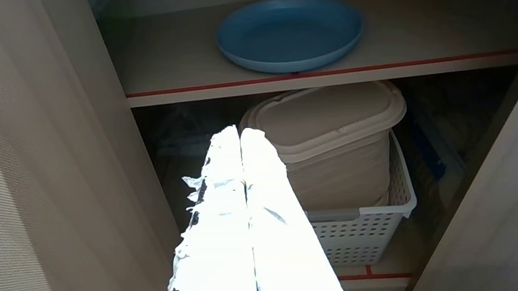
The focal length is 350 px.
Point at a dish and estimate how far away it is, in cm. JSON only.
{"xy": [289, 33], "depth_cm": 51.3}
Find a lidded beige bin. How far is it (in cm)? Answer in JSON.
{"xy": [329, 132], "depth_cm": 49.2}
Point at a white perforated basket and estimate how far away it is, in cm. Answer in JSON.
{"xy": [366, 229], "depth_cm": 57.7}
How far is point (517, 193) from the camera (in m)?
0.398
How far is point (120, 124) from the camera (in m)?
0.422
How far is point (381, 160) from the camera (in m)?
0.546
